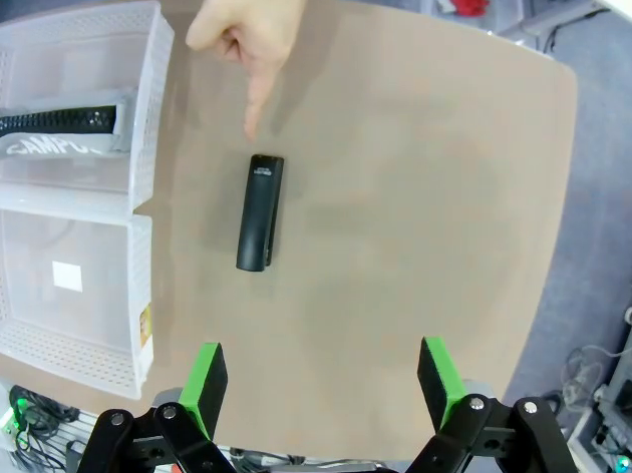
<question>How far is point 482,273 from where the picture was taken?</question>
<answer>About 41.0 cm</answer>
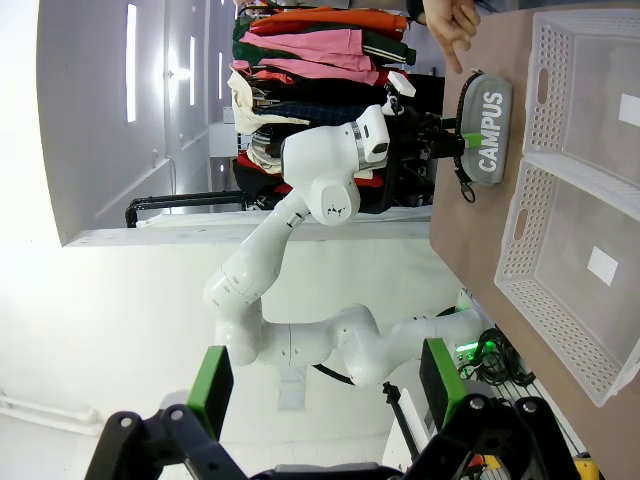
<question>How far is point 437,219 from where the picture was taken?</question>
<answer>About 91.9 cm</answer>
